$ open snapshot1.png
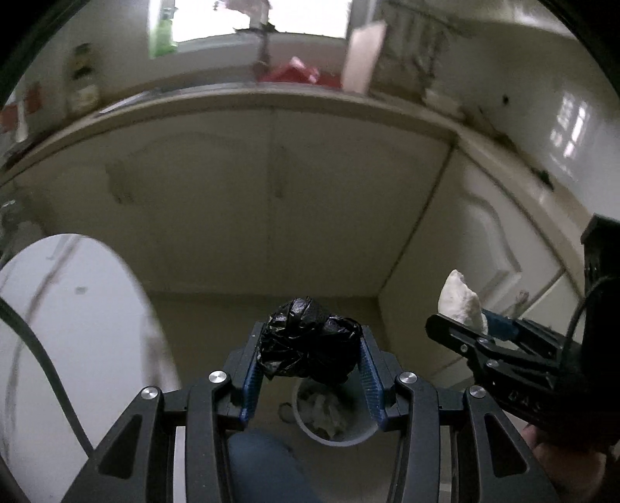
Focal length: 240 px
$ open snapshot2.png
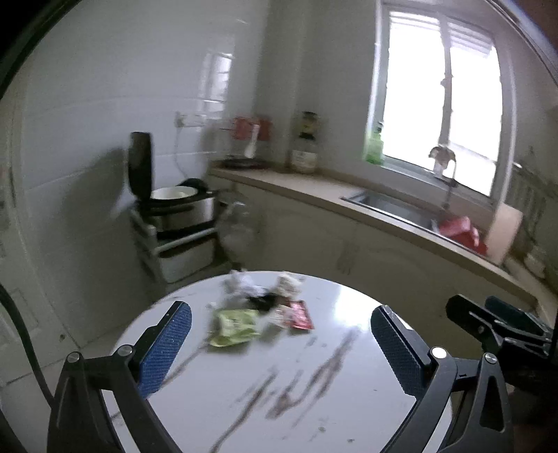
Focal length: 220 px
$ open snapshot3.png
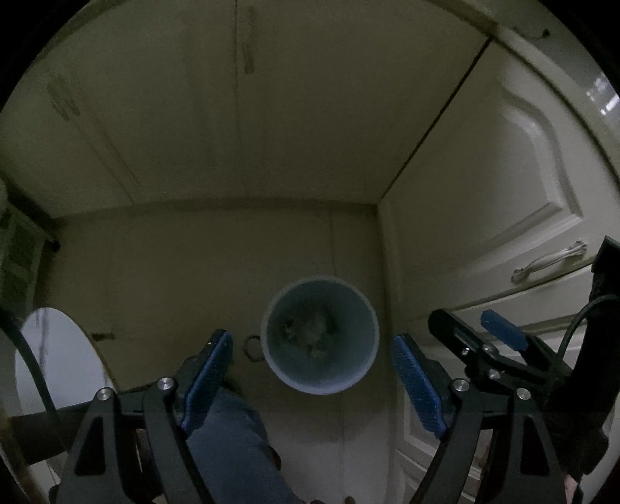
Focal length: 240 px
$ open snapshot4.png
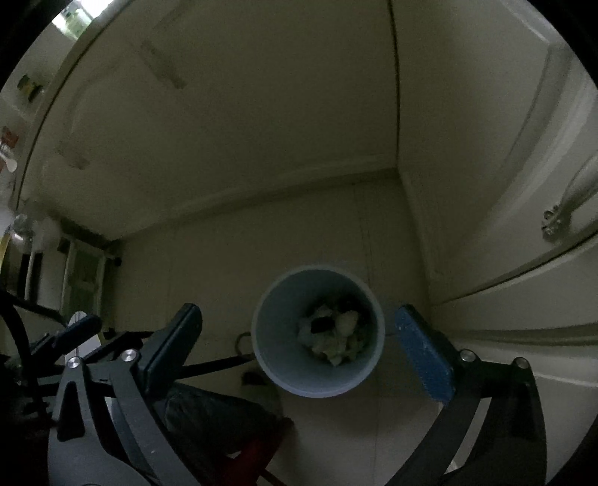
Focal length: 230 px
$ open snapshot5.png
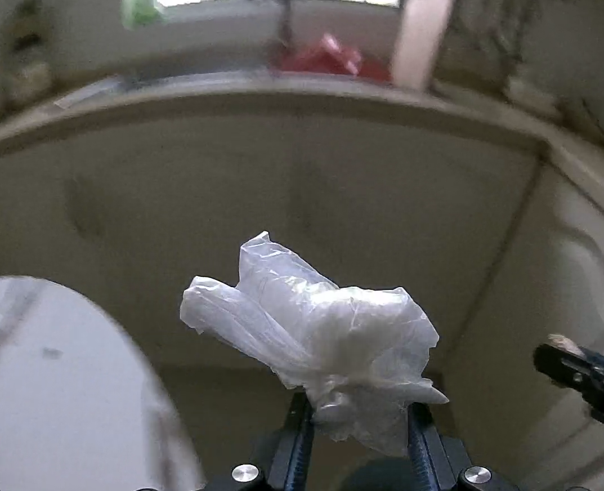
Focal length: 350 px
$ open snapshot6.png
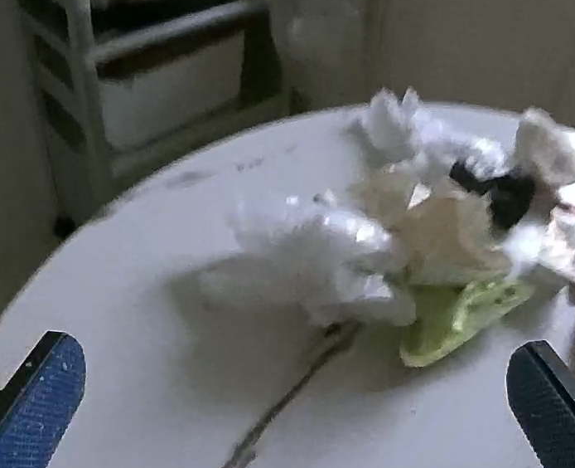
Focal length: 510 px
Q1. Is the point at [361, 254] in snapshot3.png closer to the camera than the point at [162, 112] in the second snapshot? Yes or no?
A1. yes

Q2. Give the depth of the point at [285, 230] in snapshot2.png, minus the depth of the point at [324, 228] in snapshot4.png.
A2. 35.9 cm

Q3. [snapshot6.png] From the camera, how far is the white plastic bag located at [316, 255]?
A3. 22.6 cm

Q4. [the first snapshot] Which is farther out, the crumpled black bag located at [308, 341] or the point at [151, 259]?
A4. the point at [151, 259]

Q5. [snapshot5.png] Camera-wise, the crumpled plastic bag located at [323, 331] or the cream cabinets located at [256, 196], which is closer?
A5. the crumpled plastic bag

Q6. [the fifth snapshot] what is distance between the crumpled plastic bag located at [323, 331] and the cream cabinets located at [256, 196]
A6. 53.8 cm

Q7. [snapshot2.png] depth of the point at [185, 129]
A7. 100.2 cm

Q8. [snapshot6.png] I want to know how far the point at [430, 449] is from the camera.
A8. 19.3 cm

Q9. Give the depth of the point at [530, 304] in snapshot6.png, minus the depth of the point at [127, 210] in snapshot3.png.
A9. -17.7 cm

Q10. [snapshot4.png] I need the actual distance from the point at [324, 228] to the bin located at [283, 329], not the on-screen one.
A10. 31.1 cm

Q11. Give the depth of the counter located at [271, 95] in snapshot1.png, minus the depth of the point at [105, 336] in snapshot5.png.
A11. 20.2 cm

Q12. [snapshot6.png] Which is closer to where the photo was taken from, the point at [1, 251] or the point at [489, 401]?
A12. the point at [489, 401]

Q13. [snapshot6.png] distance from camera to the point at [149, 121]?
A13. 88.0 cm

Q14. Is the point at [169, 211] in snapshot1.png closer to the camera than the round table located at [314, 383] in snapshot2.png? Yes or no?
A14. no

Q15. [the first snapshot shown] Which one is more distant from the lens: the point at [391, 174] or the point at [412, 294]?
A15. the point at [412, 294]

